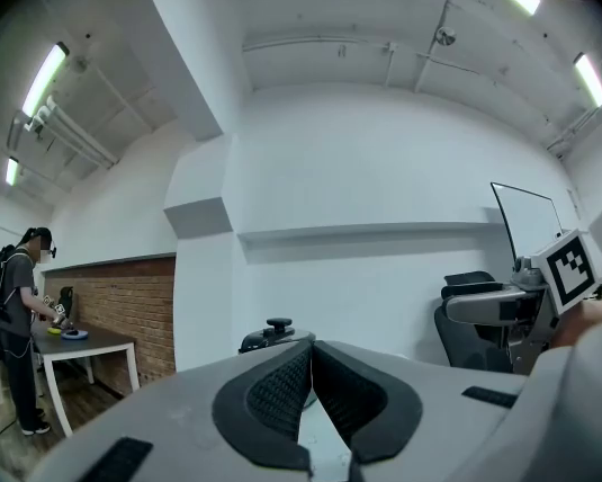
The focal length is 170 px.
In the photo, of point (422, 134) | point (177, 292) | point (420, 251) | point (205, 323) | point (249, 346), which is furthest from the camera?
point (422, 134)

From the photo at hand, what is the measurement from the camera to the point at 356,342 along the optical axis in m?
0.822

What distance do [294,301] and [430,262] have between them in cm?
89.6

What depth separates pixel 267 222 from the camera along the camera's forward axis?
2.994 feet

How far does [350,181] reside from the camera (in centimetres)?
94.7

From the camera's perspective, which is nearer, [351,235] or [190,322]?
[190,322]

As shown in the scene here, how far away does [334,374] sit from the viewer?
7.4 centimetres

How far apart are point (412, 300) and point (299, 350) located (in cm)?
106.1

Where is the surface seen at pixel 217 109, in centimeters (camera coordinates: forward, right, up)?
(86.0, -50.7, 81.1)

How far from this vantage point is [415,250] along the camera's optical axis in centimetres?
95.6

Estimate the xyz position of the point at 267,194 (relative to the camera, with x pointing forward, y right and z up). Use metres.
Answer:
(0.970, -0.195, 0.273)

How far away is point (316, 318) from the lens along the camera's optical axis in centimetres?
89.0

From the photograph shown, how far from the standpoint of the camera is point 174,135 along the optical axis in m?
1.388

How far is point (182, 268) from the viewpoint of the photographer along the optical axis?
85.8 centimetres

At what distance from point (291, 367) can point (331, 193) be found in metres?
0.937

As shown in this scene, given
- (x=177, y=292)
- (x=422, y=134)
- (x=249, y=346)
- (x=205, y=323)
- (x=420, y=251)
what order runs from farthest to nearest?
(x=422, y=134)
(x=420, y=251)
(x=177, y=292)
(x=205, y=323)
(x=249, y=346)

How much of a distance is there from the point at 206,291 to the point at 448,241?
1544 millimetres

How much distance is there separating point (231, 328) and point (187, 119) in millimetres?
1206

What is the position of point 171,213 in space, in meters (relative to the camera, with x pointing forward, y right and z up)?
(0.824, -0.719, 0.167)

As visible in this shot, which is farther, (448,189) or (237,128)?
(237,128)

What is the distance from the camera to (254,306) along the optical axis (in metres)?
0.939

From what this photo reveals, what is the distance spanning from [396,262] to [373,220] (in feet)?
1.067

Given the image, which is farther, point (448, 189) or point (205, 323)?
point (448, 189)
